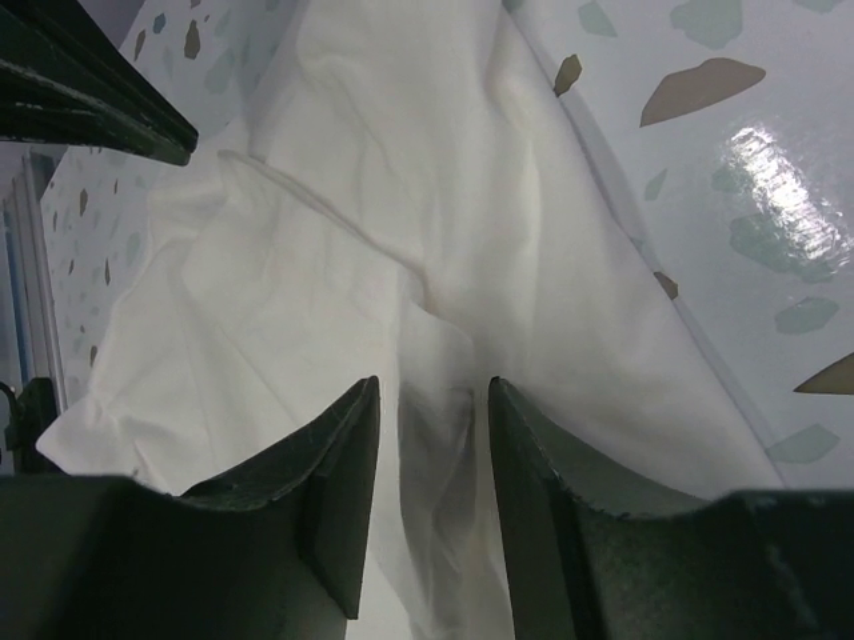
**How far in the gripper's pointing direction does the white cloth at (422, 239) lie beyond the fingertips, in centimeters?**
4.6 centimeters.

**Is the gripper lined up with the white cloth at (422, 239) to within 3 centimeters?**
Yes.

